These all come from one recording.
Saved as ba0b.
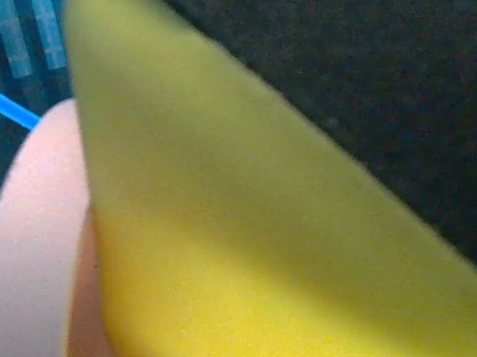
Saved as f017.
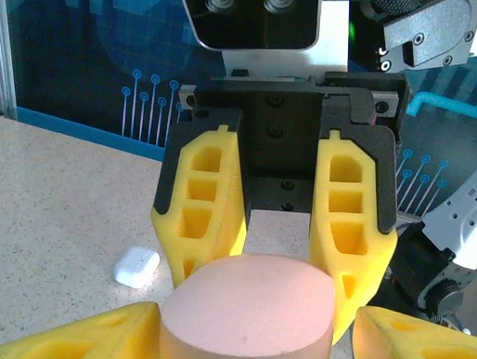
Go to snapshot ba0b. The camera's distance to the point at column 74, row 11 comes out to 3.3 cm.
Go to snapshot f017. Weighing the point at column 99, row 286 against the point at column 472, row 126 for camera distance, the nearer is the point at column 99, row 286.
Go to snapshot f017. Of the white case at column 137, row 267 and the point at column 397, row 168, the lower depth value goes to the white case at column 137, row 267.
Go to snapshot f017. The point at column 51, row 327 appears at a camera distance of 37.3 cm.
